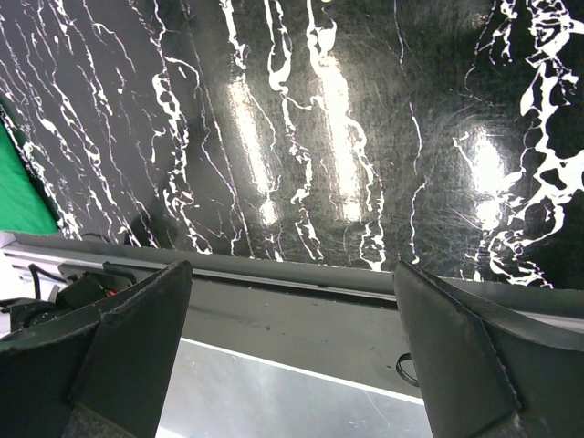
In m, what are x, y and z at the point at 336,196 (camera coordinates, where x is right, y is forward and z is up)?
(0.035, 0.313, 0.023)

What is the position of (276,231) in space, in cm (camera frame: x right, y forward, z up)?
(-1.9, 36.4, -0.8)

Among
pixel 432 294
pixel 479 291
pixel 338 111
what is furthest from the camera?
pixel 479 291

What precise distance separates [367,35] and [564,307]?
25.2 cm

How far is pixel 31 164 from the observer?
51.7 centimetres

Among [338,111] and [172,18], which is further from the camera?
[172,18]

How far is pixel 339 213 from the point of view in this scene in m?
0.320

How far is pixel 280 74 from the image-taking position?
0.282m

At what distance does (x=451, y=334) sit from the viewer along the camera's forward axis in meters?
0.097

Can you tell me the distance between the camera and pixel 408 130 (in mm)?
259

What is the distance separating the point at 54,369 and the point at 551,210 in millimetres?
284

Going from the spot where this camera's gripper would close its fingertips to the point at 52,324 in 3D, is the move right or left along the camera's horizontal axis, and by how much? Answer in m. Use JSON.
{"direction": "left", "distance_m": 0.056}

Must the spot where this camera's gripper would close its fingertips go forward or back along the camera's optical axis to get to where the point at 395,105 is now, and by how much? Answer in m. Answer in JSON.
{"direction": "forward", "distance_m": 0.105}

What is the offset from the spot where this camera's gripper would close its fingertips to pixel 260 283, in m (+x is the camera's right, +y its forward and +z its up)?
(-0.039, 0.269, -0.051)

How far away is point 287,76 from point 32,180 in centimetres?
47.3

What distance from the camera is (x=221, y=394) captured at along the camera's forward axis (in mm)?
595

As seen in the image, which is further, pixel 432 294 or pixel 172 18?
pixel 172 18

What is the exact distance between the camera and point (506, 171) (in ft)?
0.795

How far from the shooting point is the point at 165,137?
1.214ft

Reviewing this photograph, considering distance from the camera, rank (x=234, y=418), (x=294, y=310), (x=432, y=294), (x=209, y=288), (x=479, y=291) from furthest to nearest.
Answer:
1. (x=234, y=418)
2. (x=209, y=288)
3. (x=294, y=310)
4. (x=479, y=291)
5. (x=432, y=294)

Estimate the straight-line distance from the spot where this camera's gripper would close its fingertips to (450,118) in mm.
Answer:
169

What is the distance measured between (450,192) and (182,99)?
0.253m

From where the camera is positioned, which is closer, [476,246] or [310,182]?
[476,246]

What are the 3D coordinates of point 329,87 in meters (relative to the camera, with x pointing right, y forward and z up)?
(0.026, 0.269, 0.103)

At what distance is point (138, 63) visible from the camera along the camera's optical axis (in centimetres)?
33.9

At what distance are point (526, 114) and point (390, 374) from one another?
11.32 inches

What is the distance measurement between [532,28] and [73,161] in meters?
0.505
